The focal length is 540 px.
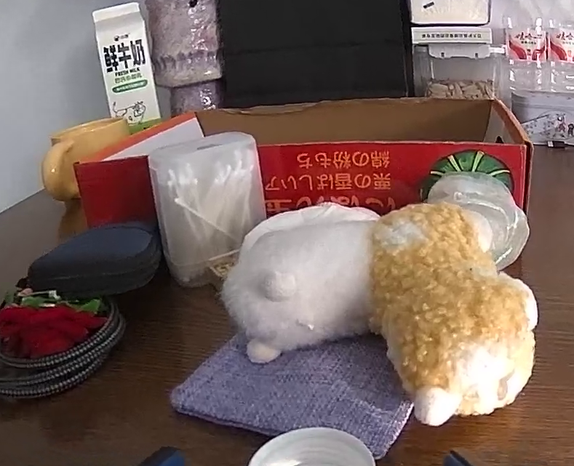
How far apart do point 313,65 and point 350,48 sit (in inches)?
2.22

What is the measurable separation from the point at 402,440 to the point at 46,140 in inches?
40.59

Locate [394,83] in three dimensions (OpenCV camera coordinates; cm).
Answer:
(13.6, -19.9, 68.0)

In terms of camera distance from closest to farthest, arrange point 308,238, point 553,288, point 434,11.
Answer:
1. point 308,238
2. point 553,288
3. point 434,11

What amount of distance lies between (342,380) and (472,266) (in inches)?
2.67

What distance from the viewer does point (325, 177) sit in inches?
13.58

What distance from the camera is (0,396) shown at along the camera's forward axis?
238 millimetres

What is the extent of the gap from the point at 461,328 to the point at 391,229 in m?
0.061

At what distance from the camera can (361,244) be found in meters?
0.223

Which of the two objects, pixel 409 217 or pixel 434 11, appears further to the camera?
pixel 434 11

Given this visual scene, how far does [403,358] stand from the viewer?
0.602ft

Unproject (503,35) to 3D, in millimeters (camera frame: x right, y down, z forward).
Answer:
(295, -290, 687)

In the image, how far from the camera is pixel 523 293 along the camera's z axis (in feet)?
0.596

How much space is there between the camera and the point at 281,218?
315 mm

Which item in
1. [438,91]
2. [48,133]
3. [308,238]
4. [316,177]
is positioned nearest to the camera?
[308,238]

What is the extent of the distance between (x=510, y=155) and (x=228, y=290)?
192mm

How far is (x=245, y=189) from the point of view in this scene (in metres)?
0.323

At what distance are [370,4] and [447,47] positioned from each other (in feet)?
0.378

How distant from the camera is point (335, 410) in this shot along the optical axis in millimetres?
191

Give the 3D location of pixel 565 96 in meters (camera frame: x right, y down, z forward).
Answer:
(0.345, -0.186, 0.607)

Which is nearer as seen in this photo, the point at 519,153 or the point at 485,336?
the point at 485,336

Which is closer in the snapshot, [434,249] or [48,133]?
[434,249]

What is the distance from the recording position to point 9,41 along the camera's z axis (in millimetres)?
968
